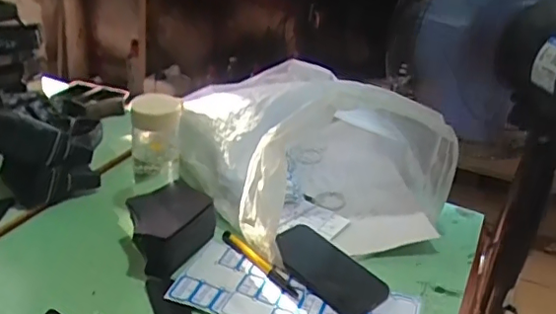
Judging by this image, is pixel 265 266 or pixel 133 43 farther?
pixel 133 43

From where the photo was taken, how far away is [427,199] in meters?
0.790

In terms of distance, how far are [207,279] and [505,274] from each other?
514 millimetres

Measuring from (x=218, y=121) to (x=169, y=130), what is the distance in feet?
0.208

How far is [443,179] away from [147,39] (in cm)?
175.0

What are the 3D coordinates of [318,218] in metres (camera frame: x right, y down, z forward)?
(0.055, 0.082, 0.758)

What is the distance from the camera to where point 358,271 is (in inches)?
27.09

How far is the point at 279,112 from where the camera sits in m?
0.724

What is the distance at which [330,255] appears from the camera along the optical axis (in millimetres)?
718

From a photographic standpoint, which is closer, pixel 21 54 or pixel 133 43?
pixel 21 54

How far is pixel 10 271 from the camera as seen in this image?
62.5cm

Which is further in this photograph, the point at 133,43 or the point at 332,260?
the point at 133,43

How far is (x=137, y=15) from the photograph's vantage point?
221.6 centimetres

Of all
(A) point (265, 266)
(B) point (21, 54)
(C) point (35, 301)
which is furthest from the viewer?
(B) point (21, 54)

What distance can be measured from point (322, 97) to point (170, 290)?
0.299 metres

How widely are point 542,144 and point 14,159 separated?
675 mm

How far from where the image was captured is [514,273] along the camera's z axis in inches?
35.54

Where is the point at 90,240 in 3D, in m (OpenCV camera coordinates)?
(-0.230, 0.102, 0.692)

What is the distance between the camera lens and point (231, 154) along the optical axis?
0.706 meters

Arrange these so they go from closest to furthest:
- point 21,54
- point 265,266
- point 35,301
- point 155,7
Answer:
1. point 35,301
2. point 265,266
3. point 21,54
4. point 155,7

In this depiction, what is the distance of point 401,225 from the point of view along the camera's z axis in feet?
2.430

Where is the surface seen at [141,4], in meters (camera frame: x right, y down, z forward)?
(-0.507, -0.566, 2.104)

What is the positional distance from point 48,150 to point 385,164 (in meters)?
0.463
